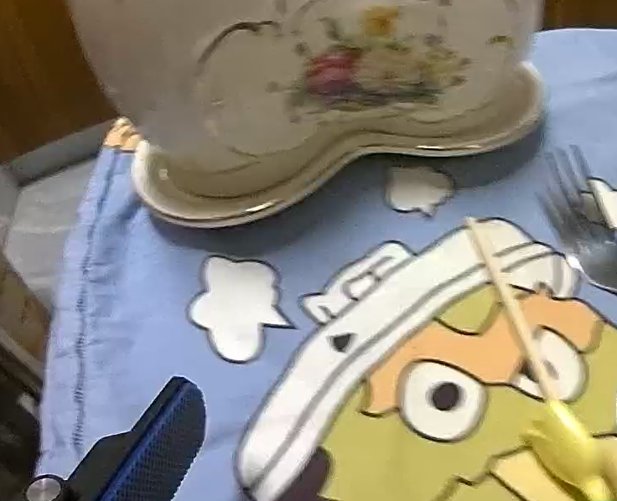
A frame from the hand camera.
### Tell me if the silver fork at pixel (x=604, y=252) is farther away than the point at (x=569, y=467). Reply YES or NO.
YES

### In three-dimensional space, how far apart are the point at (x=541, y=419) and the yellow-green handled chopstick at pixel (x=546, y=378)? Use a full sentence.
The Euclidean distance from the point at (x=541, y=419) to the yellow-green handled chopstick at pixel (x=546, y=378) measures 0.015 meters.

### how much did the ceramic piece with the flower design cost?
can't tell from a photo

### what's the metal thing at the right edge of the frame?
a fork

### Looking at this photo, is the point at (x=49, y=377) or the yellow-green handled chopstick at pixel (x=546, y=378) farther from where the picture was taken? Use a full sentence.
Of the pair the point at (x=49, y=377) and the yellow-green handled chopstick at pixel (x=546, y=378), the one farther out is the point at (x=49, y=377).

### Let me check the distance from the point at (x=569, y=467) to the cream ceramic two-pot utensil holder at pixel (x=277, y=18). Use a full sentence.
As the crow flies, the point at (x=569, y=467) to the cream ceramic two-pot utensil holder at pixel (x=277, y=18) is 0.158 meters.

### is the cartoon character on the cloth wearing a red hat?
No, the cartoon character's hat is white.

